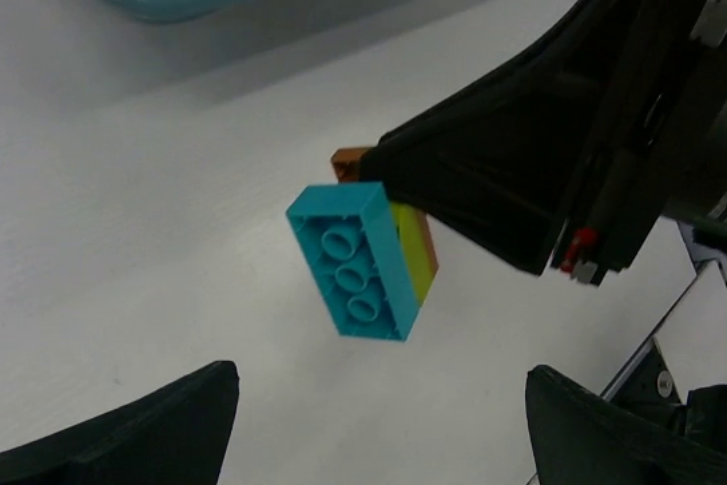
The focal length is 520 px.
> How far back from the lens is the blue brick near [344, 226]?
18.7cm.
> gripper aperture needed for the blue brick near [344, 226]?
3.6cm.
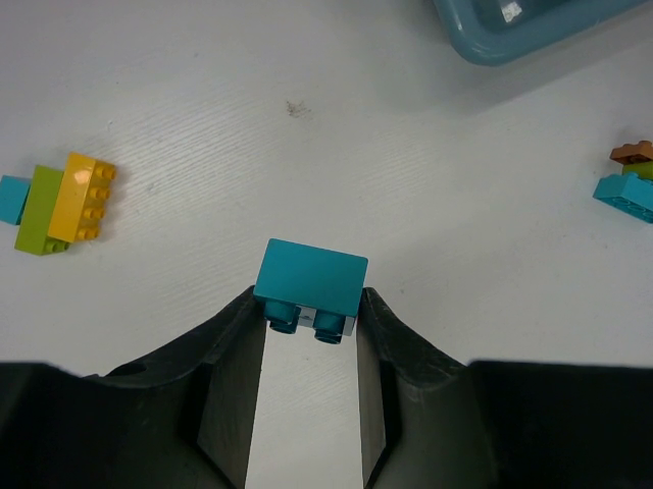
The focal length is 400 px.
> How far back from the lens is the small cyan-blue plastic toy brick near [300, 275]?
12.0cm.
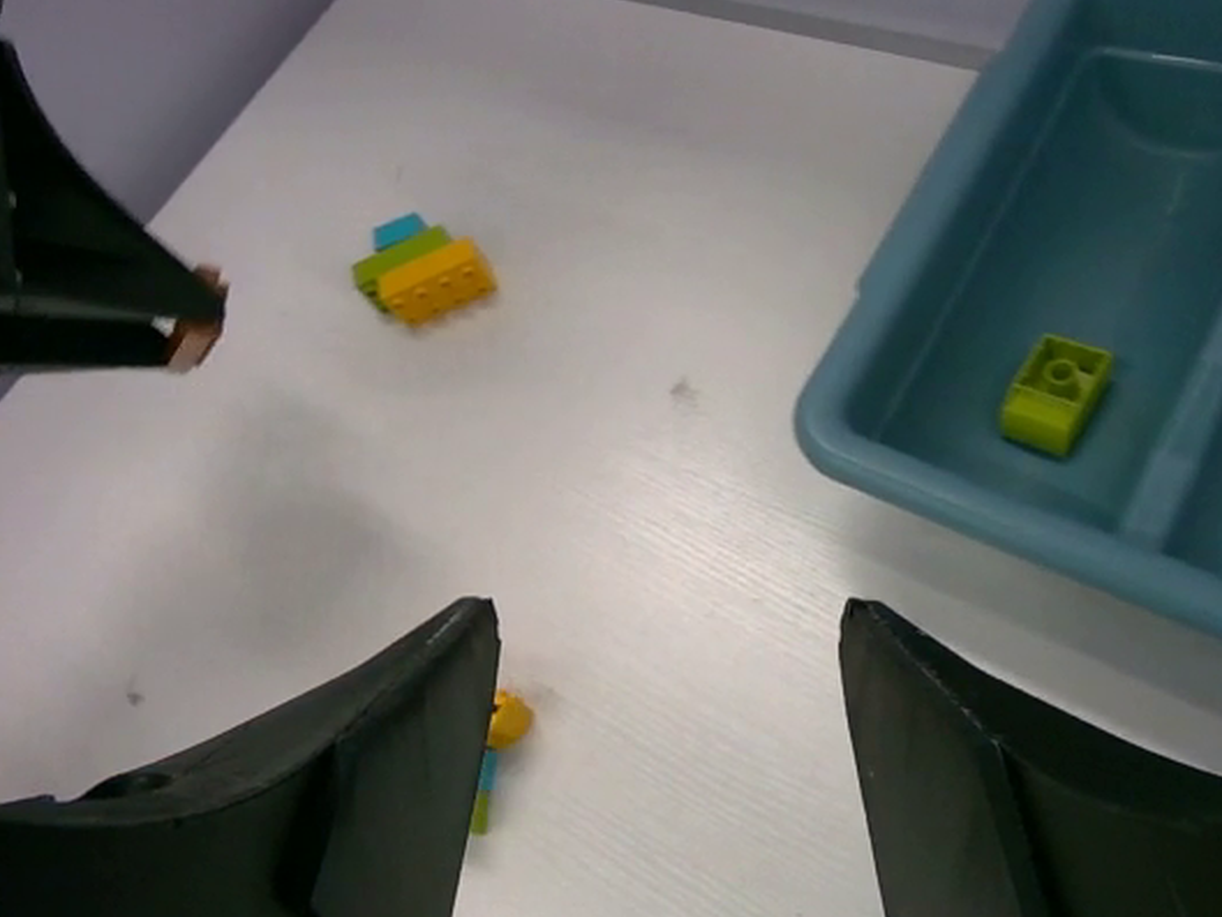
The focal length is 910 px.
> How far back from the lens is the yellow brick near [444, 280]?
54.4cm.
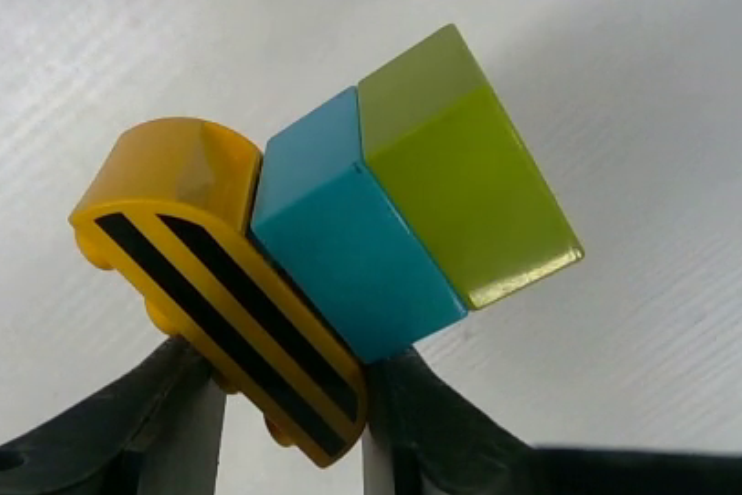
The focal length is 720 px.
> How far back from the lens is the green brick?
9.4cm.
